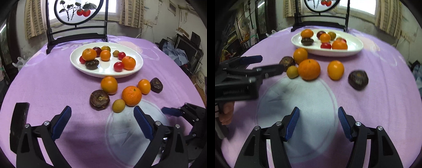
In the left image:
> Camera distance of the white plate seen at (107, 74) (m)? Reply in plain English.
The camera is separated from the white plate seen at (107, 74) by 0.176 meters.
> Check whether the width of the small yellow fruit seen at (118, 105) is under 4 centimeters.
Yes
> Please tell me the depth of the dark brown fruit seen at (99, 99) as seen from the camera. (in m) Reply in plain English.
The dark brown fruit seen at (99, 99) lies at roughly 0.154 meters from the camera.
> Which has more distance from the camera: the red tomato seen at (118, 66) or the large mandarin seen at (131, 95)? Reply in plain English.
Ranking the large mandarin seen at (131, 95) and the red tomato seen at (118, 66) by depth, the farther comes out as the red tomato.
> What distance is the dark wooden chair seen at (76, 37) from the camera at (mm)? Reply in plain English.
The dark wooden chair seen at (76, 37) is at a depth of 393 millimeters.
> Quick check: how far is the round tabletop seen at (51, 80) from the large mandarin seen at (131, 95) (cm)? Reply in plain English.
The Euclidean distance from the round tabletop seen at (51, 80) to the large mandarin seen at (131, 95) measures 22.1 centimeters.
